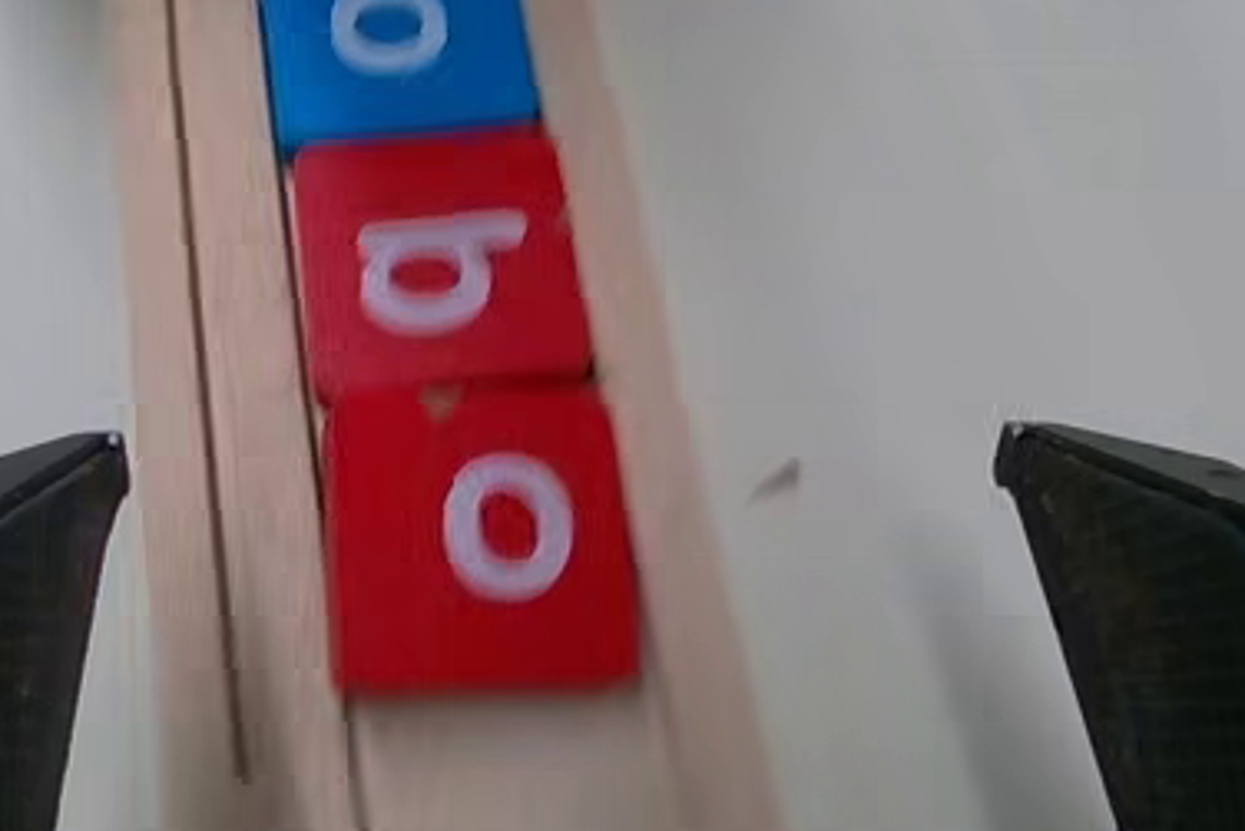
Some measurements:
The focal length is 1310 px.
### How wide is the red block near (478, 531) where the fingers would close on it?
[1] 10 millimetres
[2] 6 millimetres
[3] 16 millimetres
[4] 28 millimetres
4

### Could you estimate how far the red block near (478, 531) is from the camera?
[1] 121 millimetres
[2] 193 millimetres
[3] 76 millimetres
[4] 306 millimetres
1

